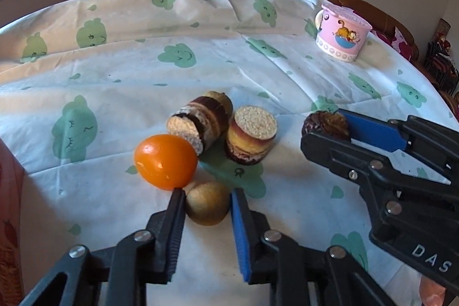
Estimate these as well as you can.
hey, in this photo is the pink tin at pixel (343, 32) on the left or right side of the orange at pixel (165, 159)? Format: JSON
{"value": "right"}

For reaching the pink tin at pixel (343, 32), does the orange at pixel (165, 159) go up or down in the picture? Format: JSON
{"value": "up"}

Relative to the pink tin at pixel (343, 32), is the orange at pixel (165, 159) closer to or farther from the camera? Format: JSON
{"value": "closer"}

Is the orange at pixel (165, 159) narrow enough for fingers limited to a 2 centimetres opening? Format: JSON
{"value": false}

